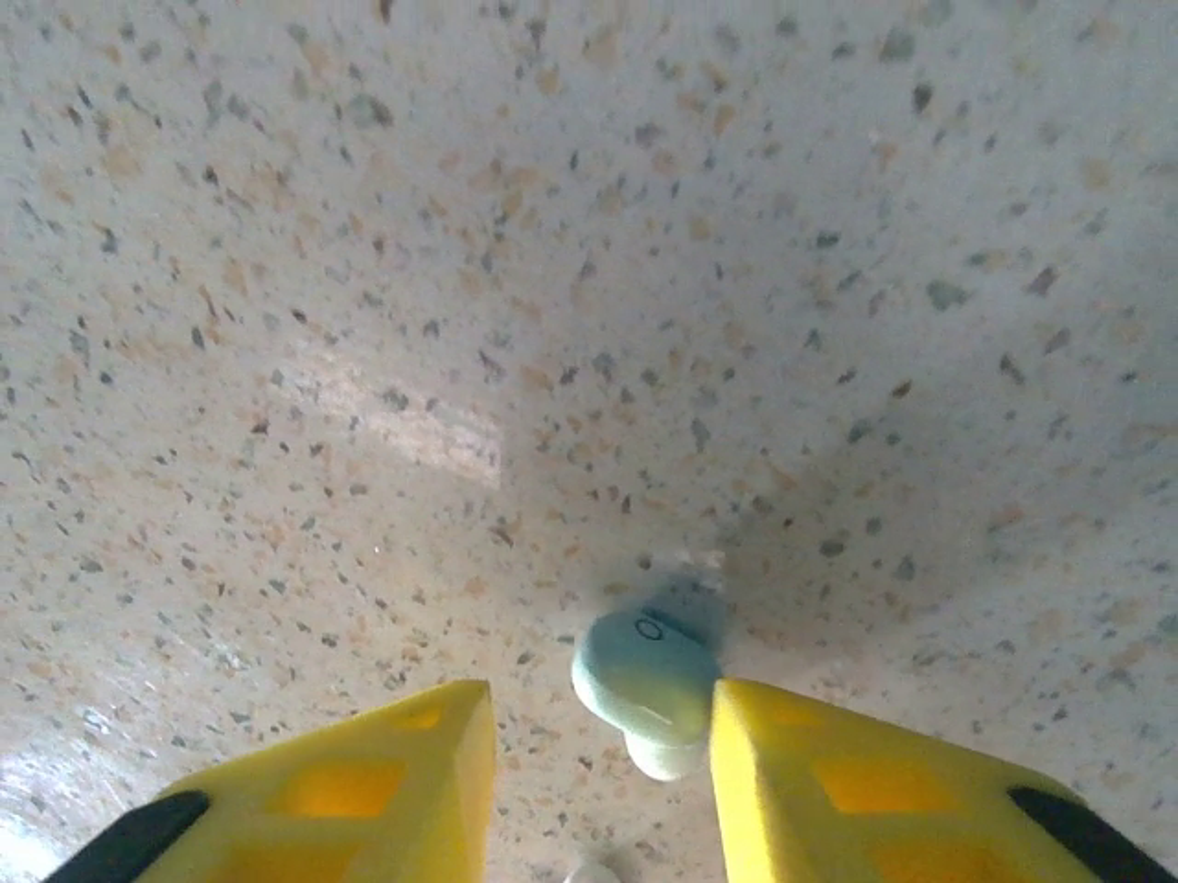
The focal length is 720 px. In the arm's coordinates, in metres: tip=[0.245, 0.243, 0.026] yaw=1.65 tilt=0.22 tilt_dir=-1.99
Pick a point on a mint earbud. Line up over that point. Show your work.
Mint earbud: at (645, 683)
Spot straight below the gripper: (604, 706)
Error right in the image ~ 0.005 m
Error up in the image ~ 0.004 m
Image right, in the arm's axes = (cos(yaw), sin(yaw)) = (cos(1.65), sin(1.65)) = (-0.079, 0.997)
Image up, in the arm's axes = (-sin(yaw), cos(yaw)) = (-0.997, -0.079)
Move = error right * image right + error up * image up = 0.005 * (-0.079, 0.997) + 0.004 * (-0.997, -0.079) = (-0.004, 0.005) m
Goal = tip + move = (0.245, 0.243) + (-0.004, 0.005) = (0.241, 0.248) m
Length of the move = sqrt((-0.004)**2 + 0.005**2) = 0.006 m
Lined up before moving (within 0.02 m)? 0.006 < 0.02, so yes
